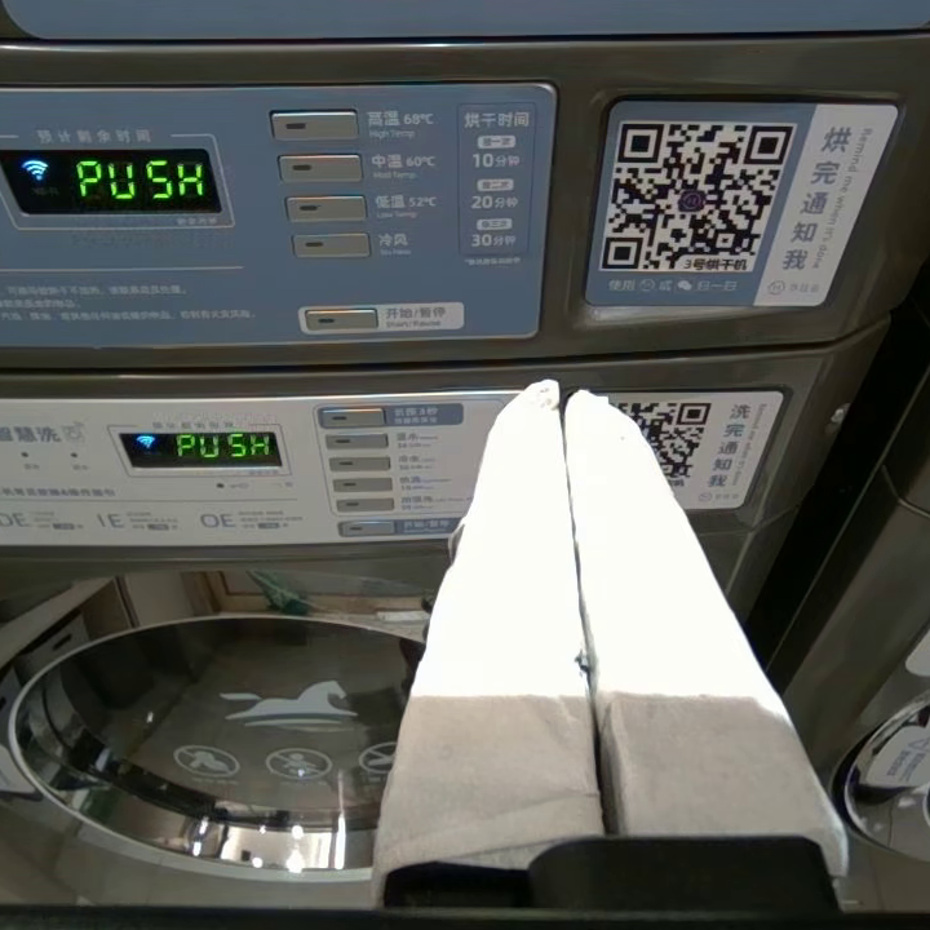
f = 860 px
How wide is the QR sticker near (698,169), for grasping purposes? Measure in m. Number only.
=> 0.061
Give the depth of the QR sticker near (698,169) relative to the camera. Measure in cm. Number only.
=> 30.1
